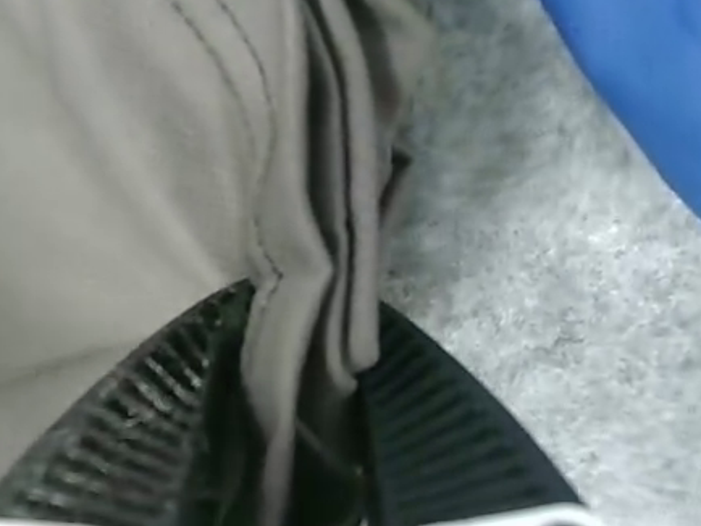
**Question:** What's the length of the vector from the surface at x=298, y=276 to the surface at x=415, y=254?
**Answer:** 1.4 in

**Question:** From this vantage point, how far off is the surface at x=331, y=242?
**Answer:** 4.4 in

**Question:** How far is the surface at x=462, y=354 from me, looking through this camera?
**Answer:** 5.9 in

**Question:** Can you tell how far the surface at x=194, y=507 is from the camera?
**Answer:** 3.6 in

**Question:** which one is more distant the surface at x=420, y=499 or the surface at x=532, y=2
**Answer:** the surface at x=532, y=2

